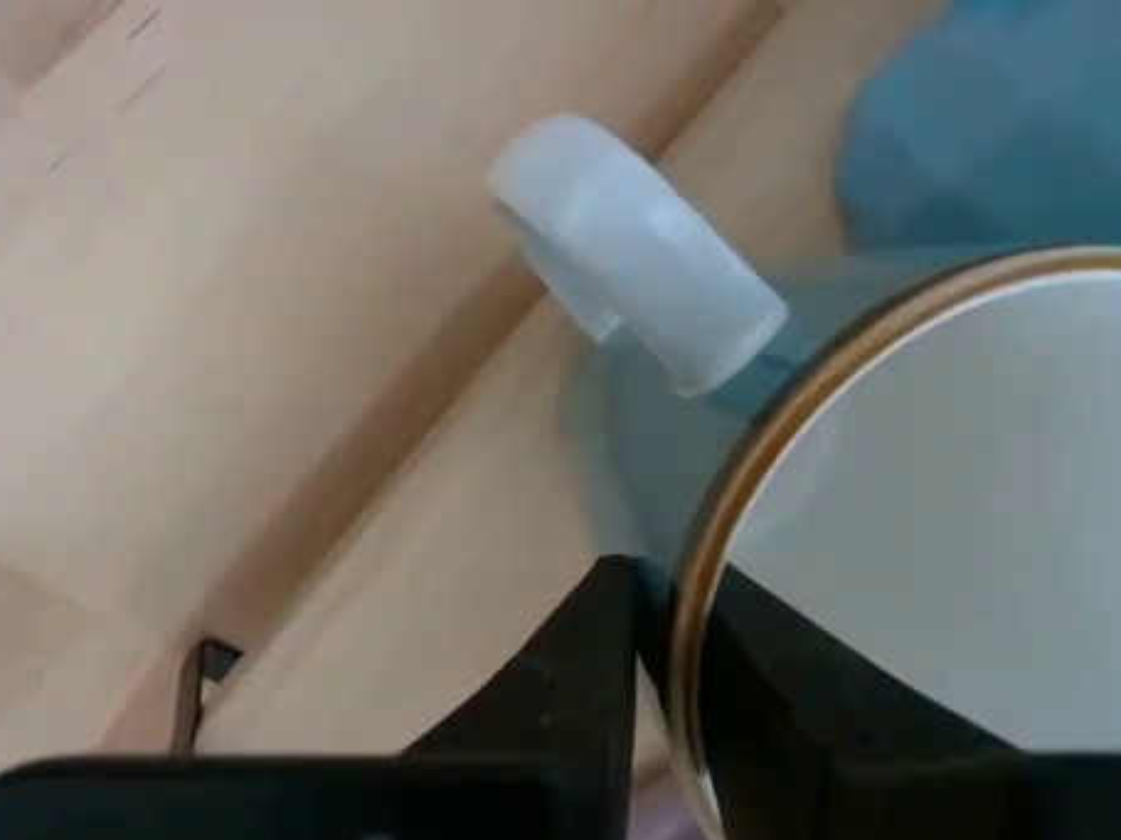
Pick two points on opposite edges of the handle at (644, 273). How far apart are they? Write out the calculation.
True size: about 4.0 cm
Edge pixels: (514, 140), (738, 369)
Size in the image = sqrt((738 - 514)^2 + (369 - 140)^2) = 320 px
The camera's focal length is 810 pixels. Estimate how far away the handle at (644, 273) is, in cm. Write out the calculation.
Depth = focal length * true size / size in the image = 810 * 4.0 / 320 = 10.1 cm
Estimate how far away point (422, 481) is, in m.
0.203
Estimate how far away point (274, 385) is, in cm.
22.6
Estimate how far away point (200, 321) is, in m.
0.215
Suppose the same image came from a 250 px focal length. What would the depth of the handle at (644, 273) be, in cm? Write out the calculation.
Depth = focal length * true size / size in the image = 250 * 4.0 / 320 = 3.1 cm
